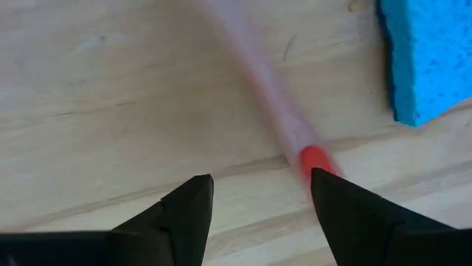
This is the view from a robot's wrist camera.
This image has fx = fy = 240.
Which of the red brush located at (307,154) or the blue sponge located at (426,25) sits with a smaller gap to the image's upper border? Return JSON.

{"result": "the blue sponge"}

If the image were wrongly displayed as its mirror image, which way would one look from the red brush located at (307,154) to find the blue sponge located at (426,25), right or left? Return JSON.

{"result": "left"}

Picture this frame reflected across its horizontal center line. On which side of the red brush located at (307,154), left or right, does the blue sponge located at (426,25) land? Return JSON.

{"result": "right"}

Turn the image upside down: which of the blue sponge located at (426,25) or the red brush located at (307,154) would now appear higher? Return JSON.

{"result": "the red brush"}

